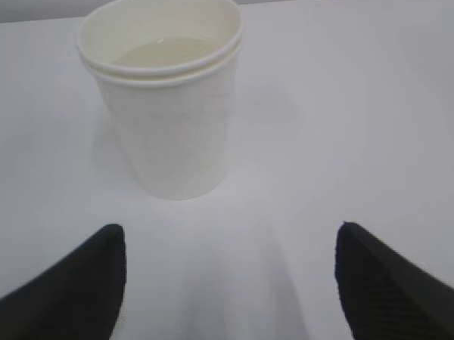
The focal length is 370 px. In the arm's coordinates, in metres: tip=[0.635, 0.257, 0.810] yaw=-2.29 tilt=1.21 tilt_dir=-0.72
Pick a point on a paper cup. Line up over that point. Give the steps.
Paper cup: pixel (163, 97)
Going straight down, the gripper lands at: (226, 320)
Gap right in the image ~ -0.026 m
Gap up in the image ~ 0.051 m
Image right, in the arm's axes = (cos(yaw), sin(yaw)) = (cos(-2.29), sin(-2.29)) = (-0.659, -0.752)
Image up, in the arm's axes = (-sin(yaw), cos(yaw)) = (0.752, -0.659)
Move = gap right * image right + gap up * image up = -0.026 * (-0.659, -0.752) + 0.051 * (0.752, -0.659) = (0.055, -0.014) m
New position = tip + move = (0.635, 0.257) + (0.055, -0.014) = (0.690, 0.243) m
Length of the move = sqrt(0.055**2 + (-0.014)**2) = 0.057 m
Already lined up (within 0.02 m)? 0.057 >= 0.02, so no
